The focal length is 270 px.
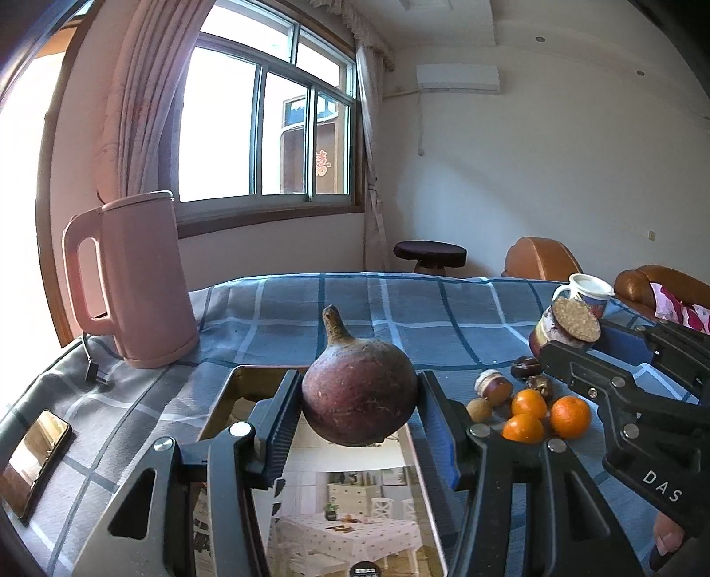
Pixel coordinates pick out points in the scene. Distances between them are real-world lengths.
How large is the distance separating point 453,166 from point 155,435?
272.3cm

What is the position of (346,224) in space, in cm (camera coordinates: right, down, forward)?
(-9.0, -68.8, 224.8)

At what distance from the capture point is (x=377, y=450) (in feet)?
0.673

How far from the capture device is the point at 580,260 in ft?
6.304

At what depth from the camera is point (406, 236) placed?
8.771 feet

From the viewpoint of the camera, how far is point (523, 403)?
0.705 ft

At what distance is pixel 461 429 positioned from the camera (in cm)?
7.7

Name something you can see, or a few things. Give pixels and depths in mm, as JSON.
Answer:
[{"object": "worktop", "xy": [400, 310], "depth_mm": 431}, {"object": "big purple-brown fruit", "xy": [360, 400], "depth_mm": 91}, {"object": "tin", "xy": [249, 377], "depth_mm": 249}]

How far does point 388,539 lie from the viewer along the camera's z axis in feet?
0.420

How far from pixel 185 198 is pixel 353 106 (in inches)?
70.47

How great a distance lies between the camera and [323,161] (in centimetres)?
198.6

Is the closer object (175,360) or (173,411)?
(173,411)

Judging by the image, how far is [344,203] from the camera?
2.239 metres

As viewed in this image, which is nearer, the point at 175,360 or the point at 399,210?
the point at 175,360

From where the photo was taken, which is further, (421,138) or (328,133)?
(421,138)

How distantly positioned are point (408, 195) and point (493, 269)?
3.648 feet

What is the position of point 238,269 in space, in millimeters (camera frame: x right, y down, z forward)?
(-613, -188, 1313)

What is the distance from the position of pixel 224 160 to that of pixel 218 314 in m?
1.166
